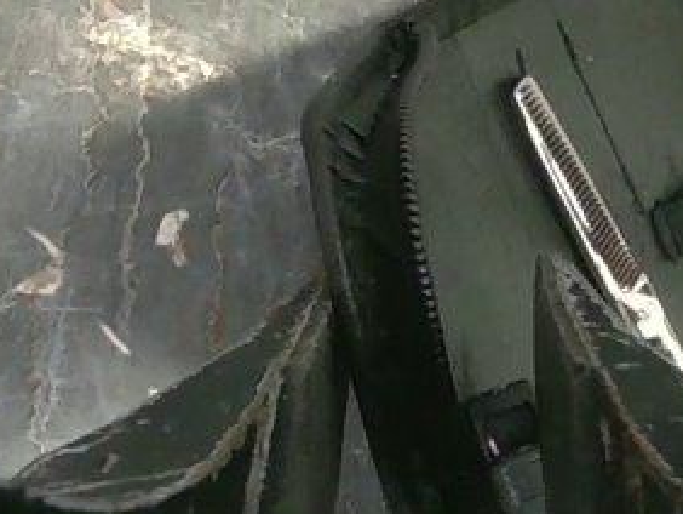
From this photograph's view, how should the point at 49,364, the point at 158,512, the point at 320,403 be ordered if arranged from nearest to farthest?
the point at 158,512 → the point at 320,403 → the point at 49,364

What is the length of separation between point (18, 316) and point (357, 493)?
0.082 metres

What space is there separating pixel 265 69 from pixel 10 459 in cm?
8.7

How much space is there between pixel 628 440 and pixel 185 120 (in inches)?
5.11

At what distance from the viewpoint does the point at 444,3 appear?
204 millimetres

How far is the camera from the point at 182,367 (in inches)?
7.68

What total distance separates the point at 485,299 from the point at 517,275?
0.012m

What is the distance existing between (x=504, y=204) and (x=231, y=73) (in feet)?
0.225

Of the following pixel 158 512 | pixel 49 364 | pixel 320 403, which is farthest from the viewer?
pixel 49 364

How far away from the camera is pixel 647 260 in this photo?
0.239 meters

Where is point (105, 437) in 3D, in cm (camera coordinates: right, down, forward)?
(-1.9, 1.5, 8.4)

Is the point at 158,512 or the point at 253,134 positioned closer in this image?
the point at 158,512

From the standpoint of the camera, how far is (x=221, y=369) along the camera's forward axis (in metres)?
0.102

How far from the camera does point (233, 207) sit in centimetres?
19.6

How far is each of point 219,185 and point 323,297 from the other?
73 millimetres

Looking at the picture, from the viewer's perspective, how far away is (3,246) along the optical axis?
17.8 cm

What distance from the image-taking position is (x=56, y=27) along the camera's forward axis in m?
0.177

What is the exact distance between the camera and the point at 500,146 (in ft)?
0.705

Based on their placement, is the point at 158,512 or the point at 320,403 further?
the point at 320,403

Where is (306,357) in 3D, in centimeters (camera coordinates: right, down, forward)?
(-0.3, 1.1, 10.5)

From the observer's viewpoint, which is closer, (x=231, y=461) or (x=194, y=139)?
(x=231, y=461)

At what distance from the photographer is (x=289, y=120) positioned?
19.9 centimetres

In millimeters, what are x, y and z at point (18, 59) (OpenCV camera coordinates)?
(-58, -36, 175)
